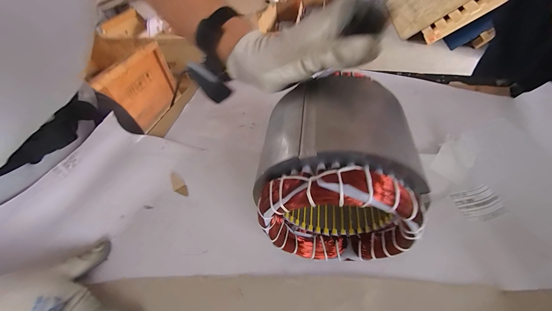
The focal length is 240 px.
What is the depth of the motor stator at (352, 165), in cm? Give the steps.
Endpoints: (344, 72), (344, 260)
Actual size ~ 19.7 cm
Size in pixels = 260 - 72 = 188 px
Depth = focal length * actual size / size in pixels = 240 * 19.7 / 188 = 25.1 cm
